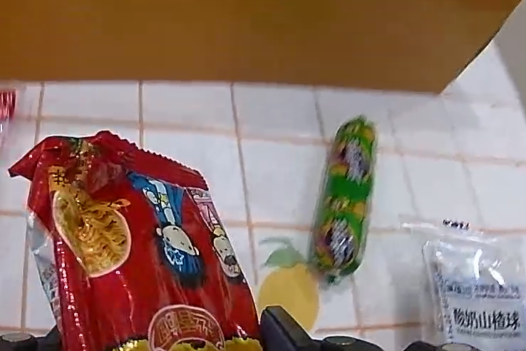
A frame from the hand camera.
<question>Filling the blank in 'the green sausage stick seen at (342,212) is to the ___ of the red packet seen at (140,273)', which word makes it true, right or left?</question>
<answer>Right</answer>
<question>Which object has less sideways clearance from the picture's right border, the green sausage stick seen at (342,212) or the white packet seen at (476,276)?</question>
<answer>The white packet</answer>
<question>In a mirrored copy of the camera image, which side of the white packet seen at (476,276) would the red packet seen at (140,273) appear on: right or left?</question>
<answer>Right</answer>
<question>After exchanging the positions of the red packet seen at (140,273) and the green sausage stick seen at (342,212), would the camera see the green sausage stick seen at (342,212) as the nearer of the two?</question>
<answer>Yes</answer>
